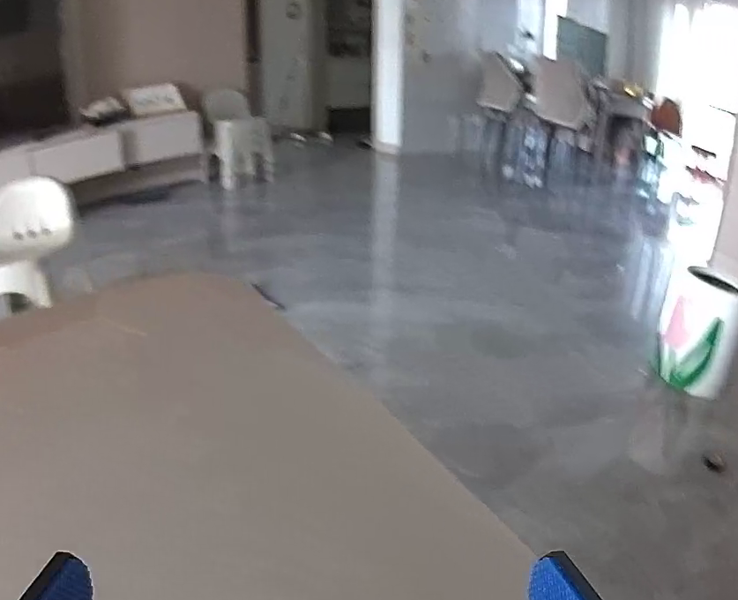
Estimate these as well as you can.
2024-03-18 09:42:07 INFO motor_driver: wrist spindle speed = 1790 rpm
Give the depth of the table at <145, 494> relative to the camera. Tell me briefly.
Looks like 0.33 m.
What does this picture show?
It shows a living and dining space with a glossy grey floor, seen over a large brown surface, with two blue-padded tips at the bottom edge.
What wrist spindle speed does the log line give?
The log line gives a wrist spindle speed of 1790 rpm.
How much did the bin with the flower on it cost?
I can't tell its price from the photo.
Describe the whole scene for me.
This is a slightly blurry indoor view of a large room with a shiny grey floor, and a broad brown surface fills the lower left. Small white plastic chairs and a low white cabinet are on the left, while a dining area with chairs sits at the back right near bright light. A white bin with a painted pink and green flower stands at the right edge.
